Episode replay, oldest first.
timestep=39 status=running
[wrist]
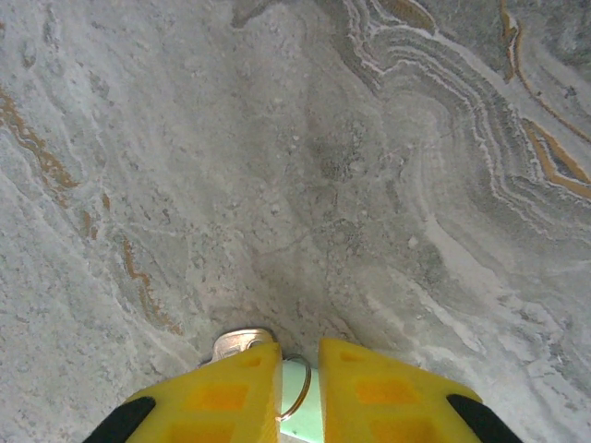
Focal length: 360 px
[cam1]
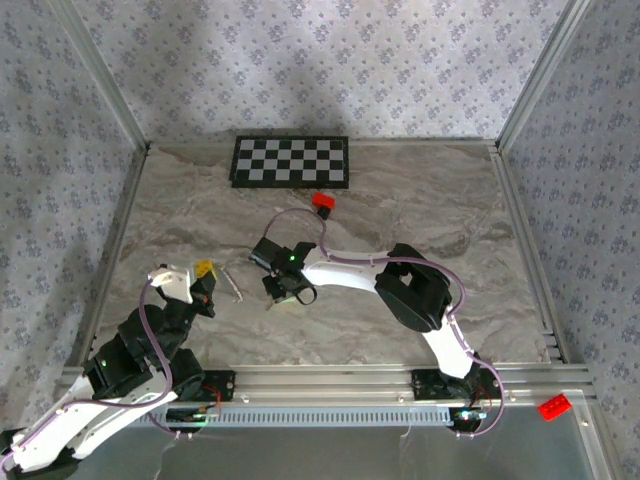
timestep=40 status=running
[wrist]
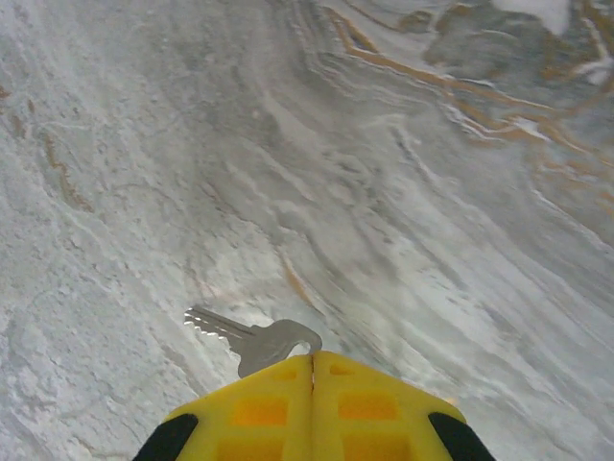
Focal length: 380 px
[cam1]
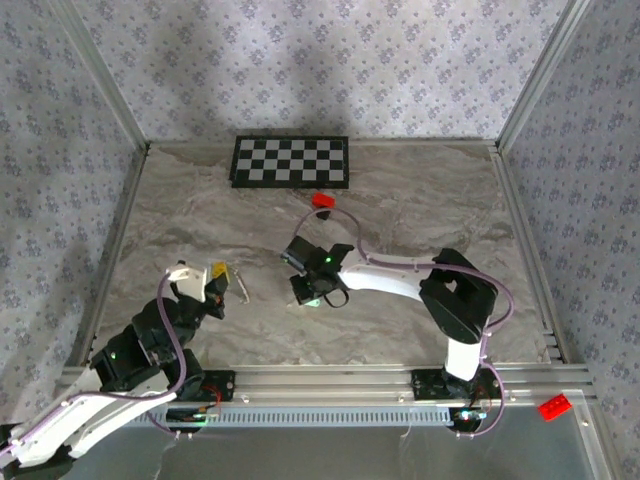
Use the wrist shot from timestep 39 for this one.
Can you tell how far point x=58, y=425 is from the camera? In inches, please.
approx. 4.8 inches
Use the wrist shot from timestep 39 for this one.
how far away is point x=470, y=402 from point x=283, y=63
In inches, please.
approx. 3.4 inches
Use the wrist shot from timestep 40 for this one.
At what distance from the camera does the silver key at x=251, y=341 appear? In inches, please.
approx. 5.3 inches
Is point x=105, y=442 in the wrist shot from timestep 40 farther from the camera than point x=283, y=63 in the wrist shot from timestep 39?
yes
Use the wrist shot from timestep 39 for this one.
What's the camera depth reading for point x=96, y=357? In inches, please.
approx. 4.6 inches
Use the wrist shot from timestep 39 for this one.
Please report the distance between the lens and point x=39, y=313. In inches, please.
approx. 4.6 inches
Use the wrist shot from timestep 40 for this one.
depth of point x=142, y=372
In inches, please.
approx. 5.7 inches
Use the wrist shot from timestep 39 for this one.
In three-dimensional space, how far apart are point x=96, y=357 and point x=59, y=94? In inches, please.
approx. 3.2 inches
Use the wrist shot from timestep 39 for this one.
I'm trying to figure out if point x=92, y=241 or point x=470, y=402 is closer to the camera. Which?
point x=470, y=402
